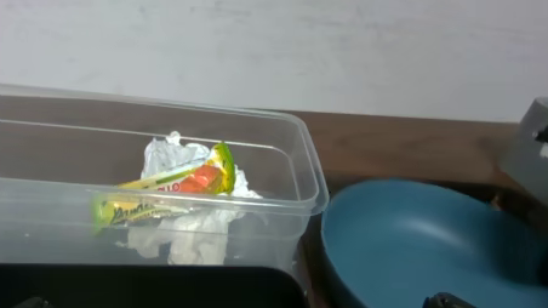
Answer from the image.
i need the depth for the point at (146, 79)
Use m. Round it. 0.57 m
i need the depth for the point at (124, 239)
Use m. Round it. 0.26 m
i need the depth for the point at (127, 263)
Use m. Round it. 0.27 m
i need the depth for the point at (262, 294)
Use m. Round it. 0.27 m
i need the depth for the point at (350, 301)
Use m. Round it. 0.26 m
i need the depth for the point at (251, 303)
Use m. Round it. 0.28 m
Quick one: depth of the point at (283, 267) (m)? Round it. 0.29 m
